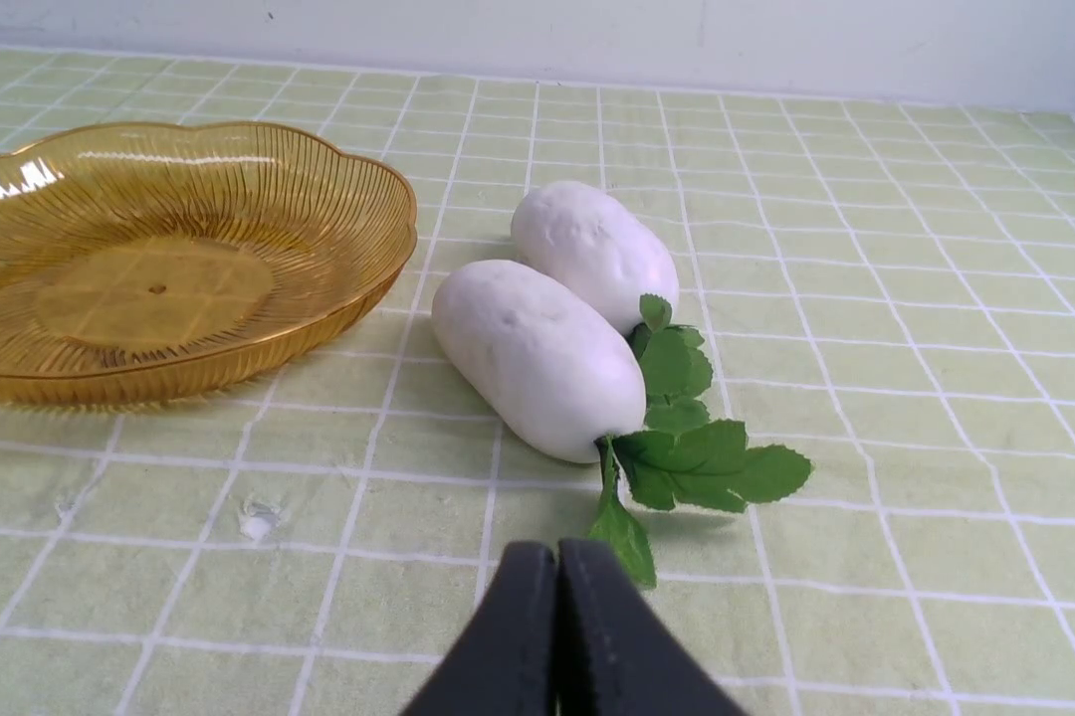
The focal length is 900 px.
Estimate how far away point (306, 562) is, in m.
0.30
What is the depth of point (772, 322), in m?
0.44
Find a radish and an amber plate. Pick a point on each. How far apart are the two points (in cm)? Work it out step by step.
Radish: at (537, 351), depth ~ 33.1 cm
Amber plate: at (121, 265), depth ~ 45.2 cm
Difference in the image plane ~ 21.1 cm
Depth difference = 45.2 - 33.1 = 12.1 cm
Distance = sqrt(difference in the image plane**2 + depth difference**2) = sqrt(21.1**2 + 12.1**2) = 24.3 cm
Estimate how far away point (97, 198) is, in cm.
47.5
